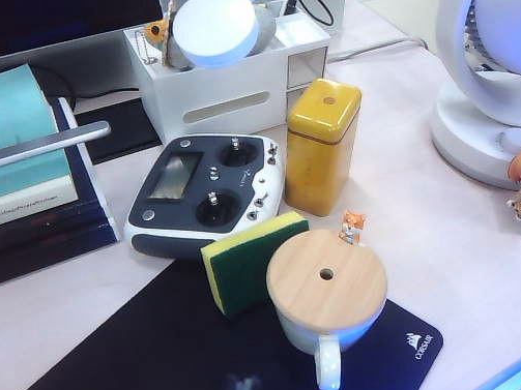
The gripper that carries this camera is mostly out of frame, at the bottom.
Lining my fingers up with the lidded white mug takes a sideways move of 39 millimetres right.
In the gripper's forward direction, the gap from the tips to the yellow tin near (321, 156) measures 390 millimetres.
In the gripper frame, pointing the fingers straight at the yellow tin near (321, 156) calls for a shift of 40 millimetres right and 121 millimetres down.
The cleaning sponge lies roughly 351 millimetres from the fingertips.
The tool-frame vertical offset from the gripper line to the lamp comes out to 19 millimetres up.
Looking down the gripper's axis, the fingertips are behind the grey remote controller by 381 millimetres.
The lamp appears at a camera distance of 365 millimetres.
